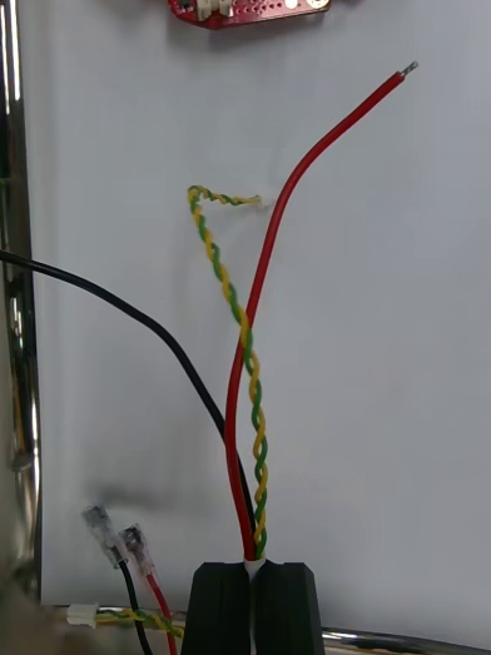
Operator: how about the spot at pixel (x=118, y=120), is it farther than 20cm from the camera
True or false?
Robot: false
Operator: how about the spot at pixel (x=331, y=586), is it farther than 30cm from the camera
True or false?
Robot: false
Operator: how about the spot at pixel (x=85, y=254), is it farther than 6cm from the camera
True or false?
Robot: true
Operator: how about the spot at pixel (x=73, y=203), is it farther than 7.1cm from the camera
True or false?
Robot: true
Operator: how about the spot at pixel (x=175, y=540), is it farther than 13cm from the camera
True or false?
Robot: true
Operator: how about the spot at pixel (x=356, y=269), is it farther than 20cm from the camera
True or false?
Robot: false
